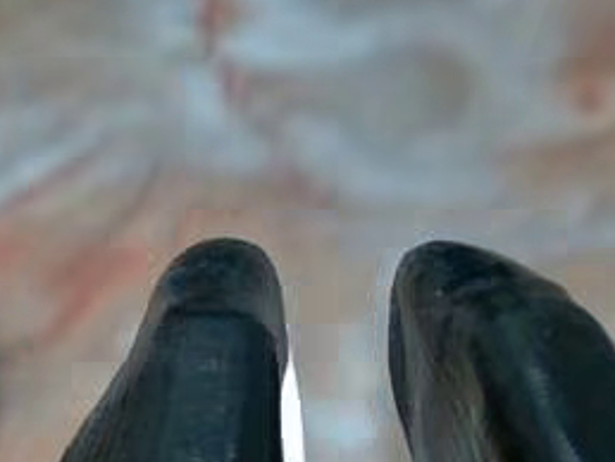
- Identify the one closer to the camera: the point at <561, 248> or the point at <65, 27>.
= point at <561, 248>
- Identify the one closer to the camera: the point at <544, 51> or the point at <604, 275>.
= point at <604, 275>
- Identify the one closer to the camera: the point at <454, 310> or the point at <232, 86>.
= point at <454, 310>
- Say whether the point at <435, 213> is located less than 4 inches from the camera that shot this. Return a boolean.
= False
